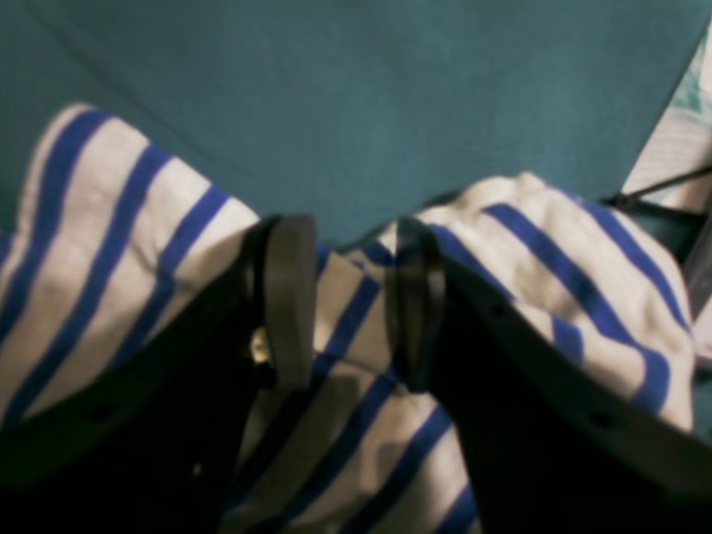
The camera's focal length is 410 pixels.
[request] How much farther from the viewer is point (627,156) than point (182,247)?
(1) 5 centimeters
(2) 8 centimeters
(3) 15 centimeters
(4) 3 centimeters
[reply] 4
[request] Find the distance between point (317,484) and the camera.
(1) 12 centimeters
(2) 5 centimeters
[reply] 1
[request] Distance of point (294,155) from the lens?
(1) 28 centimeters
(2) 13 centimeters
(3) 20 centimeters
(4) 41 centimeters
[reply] 2
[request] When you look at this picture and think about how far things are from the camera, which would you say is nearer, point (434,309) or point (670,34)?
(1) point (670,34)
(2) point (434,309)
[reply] 2
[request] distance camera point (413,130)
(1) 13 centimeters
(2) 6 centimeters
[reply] 1
